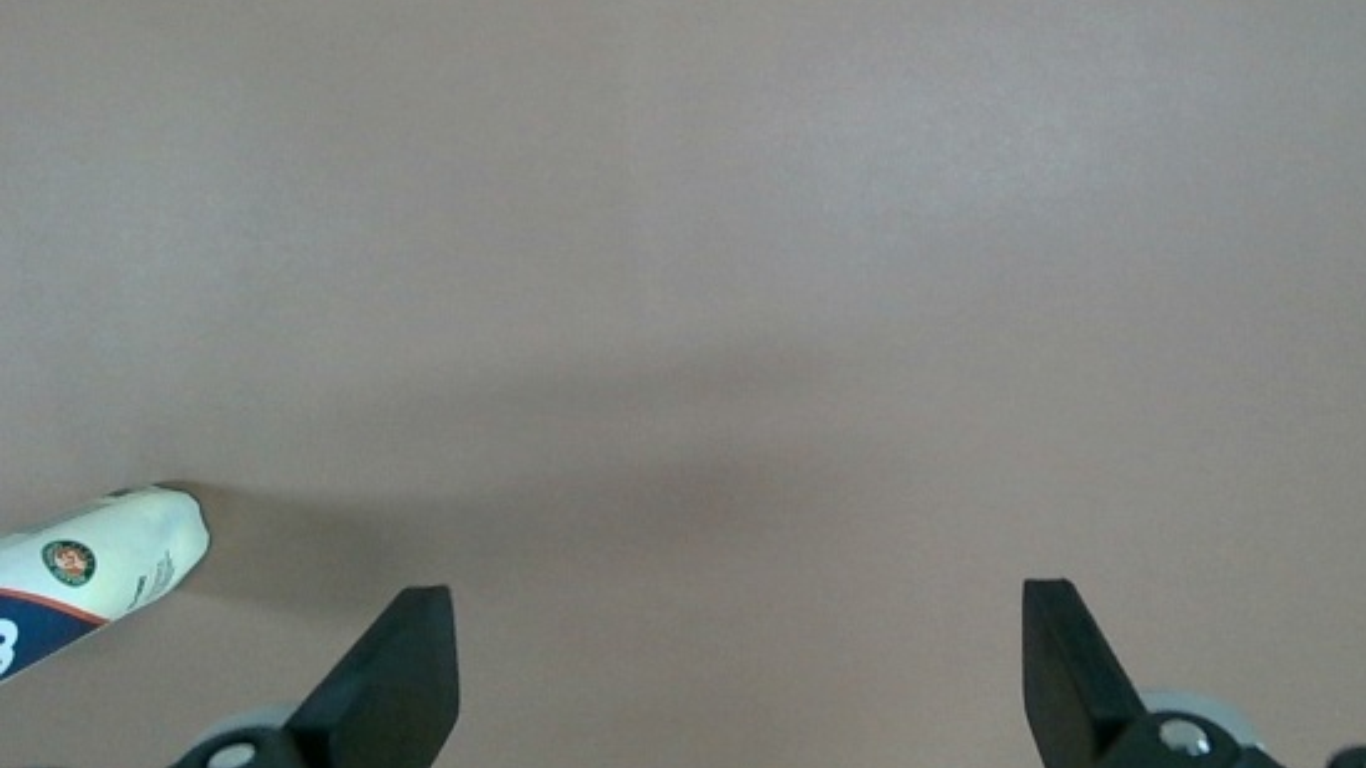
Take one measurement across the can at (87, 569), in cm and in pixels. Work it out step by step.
Actual span ≈ 6.3 cm
Endpoints: (62, 520), (114, 619)
Span in pixels = sqrt((114 - 62)^2 + (619 - 520)^2) = 112 px
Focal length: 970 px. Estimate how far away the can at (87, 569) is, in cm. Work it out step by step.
Distance = focal length * actual span / span in pixels = 970 * 6.3 / 112 = 54.6 cm
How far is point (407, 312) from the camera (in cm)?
64.5
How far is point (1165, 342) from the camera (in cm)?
63.3
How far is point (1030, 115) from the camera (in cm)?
63.2
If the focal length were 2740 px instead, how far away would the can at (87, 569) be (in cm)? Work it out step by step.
Distance = focal length * actual span / span in pixels = 2740 * 6.3 / 112 = 154.1 cm
